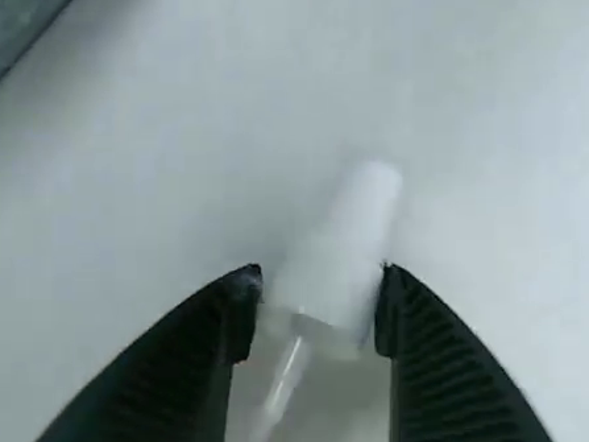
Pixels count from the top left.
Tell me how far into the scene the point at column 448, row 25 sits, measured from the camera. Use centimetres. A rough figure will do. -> 16
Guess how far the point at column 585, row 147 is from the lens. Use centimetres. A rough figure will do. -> 13
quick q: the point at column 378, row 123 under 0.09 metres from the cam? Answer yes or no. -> no
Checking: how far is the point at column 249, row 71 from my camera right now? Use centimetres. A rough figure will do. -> 19
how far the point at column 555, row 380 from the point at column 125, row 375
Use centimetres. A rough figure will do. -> 9
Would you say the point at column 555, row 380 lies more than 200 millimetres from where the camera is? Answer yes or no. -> no
